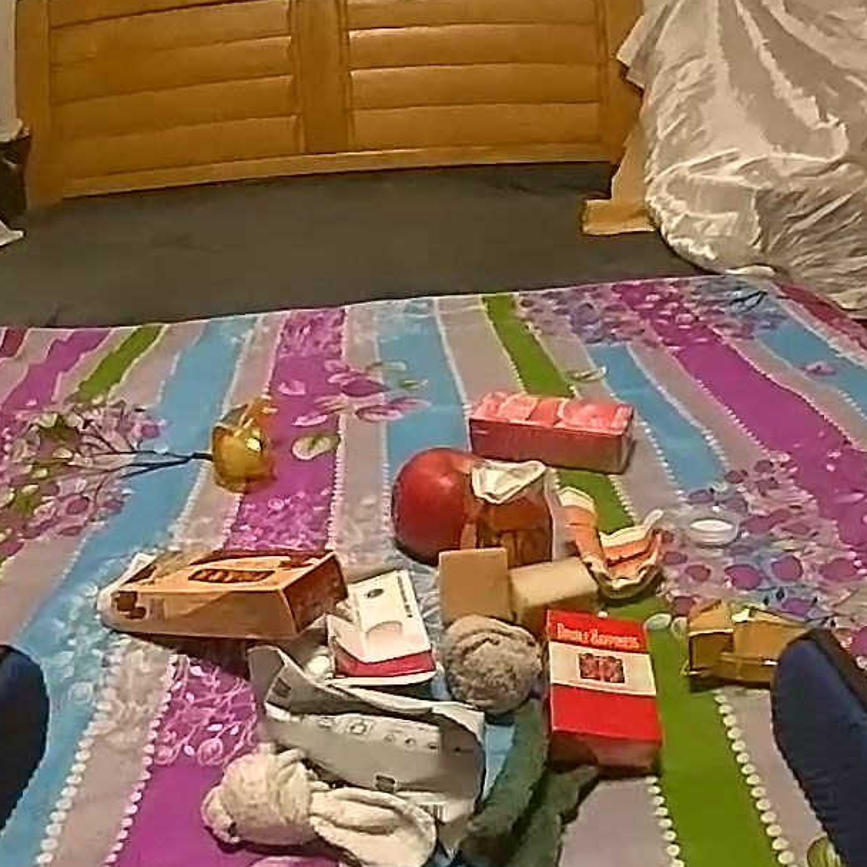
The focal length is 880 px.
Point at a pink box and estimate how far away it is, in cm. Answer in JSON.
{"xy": [551, 428], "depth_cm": 71.0}
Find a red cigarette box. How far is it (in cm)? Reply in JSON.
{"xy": [598, 690], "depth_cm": 41.6}
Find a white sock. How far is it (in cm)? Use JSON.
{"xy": [320, 810], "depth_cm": 35.7}
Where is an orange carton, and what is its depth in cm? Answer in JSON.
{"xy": [234, 593], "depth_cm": 45.3}
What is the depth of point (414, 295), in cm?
119.0
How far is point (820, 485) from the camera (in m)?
0.630
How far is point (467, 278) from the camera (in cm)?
124.2
